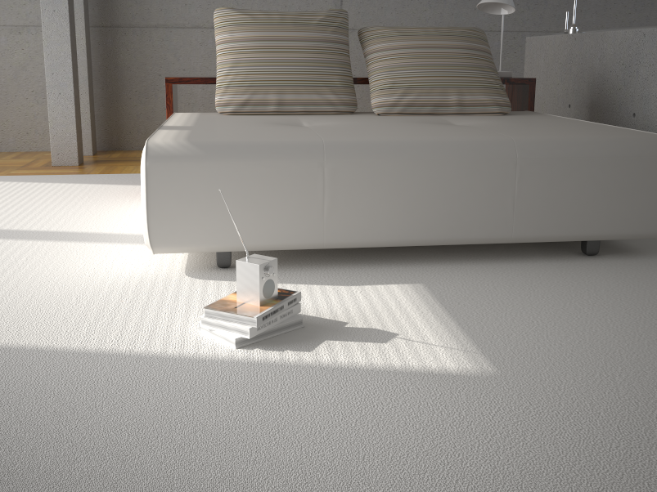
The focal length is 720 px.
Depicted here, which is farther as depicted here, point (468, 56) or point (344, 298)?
point (468, 56)

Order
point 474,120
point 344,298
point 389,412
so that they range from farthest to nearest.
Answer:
point 474,120, point 344,298, point 389,412

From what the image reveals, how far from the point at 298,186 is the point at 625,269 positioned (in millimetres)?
1359

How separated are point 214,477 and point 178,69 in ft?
17.9

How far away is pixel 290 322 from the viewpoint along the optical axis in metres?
2.24

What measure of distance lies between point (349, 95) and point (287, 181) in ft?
4.63

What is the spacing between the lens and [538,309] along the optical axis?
245 centimetres

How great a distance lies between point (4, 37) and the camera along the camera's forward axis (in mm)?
6149

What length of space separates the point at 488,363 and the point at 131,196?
2.93 m

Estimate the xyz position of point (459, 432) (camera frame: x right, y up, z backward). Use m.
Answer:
(0.30, -0.42, -1.66)

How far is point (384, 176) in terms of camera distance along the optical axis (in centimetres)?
280

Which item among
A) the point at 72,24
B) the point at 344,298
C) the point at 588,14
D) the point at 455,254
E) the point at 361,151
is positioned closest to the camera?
the point at 344,298

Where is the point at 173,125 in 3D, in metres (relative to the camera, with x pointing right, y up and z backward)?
(-0.72, 0.56, -3.32)

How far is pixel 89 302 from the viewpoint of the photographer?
2.50m

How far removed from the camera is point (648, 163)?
294 centimetres

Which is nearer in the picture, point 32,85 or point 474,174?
point 474,174

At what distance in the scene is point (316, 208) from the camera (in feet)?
9.18

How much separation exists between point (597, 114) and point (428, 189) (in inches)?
97.3

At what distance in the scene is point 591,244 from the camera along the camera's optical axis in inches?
121

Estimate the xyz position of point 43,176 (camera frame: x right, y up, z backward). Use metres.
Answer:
(-2.01, 0.50, -5.10)

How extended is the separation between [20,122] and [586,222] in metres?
5.17

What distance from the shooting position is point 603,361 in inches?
80.2

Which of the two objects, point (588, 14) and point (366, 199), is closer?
point (366, 199)
